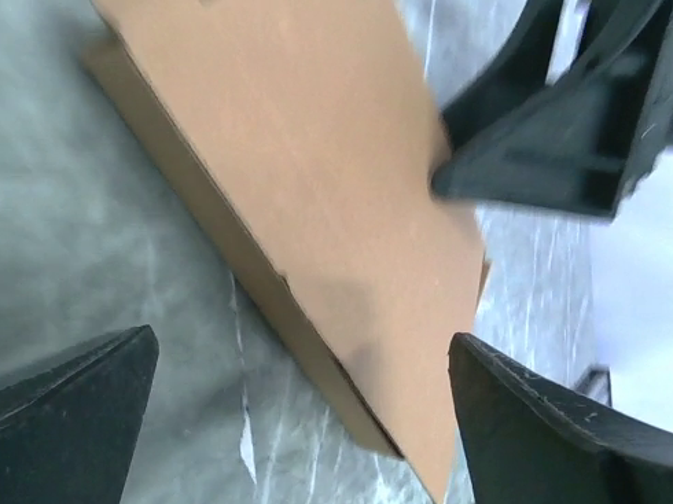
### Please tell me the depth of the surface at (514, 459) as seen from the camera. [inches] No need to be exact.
About 4 in

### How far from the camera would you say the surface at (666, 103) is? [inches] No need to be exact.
About 9 in

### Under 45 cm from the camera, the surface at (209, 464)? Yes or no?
Yes

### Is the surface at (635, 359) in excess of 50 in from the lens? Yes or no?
No

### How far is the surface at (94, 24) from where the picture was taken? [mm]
About 159 mm

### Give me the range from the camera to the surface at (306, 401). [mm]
About 228 mm

